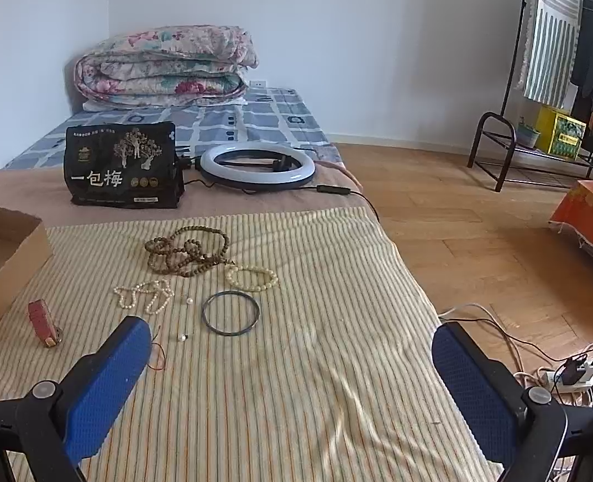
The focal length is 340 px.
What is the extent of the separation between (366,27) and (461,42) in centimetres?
63.6

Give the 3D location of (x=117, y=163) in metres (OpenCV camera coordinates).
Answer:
(-0.327, -0.137, 0.548)

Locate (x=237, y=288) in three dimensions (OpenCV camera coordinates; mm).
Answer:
(-76, 62, 439)

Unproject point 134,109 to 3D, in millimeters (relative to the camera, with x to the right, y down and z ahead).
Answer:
(-638, -510, 1158)

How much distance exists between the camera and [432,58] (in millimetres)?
1684

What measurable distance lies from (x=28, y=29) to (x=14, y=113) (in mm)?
295

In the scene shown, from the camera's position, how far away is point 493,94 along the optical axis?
1835 millimetres

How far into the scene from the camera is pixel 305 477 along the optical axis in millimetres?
251

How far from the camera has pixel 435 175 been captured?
1706 mm

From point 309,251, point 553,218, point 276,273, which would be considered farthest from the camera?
point 553,218

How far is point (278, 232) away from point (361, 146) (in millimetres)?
1554

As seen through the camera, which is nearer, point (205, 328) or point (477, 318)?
point (205, 328)

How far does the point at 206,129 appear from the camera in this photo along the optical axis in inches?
39.60

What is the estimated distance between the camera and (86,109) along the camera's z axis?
3.693 feet

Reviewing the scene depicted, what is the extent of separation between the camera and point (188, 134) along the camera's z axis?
96.1 cm

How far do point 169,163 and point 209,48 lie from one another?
31.09 inches

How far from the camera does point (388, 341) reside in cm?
38.9

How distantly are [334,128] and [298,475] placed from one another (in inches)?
73.30

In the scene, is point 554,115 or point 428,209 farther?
point 554,115

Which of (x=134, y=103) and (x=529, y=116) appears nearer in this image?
(x=134, y=103)

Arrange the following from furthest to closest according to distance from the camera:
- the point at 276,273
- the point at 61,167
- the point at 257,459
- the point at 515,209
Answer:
the point at 515,209, the point at 61,167, the point at 276,273, the point at 257,459

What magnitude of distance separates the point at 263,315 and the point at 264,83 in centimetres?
157.6

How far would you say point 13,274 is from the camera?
13.51 inches
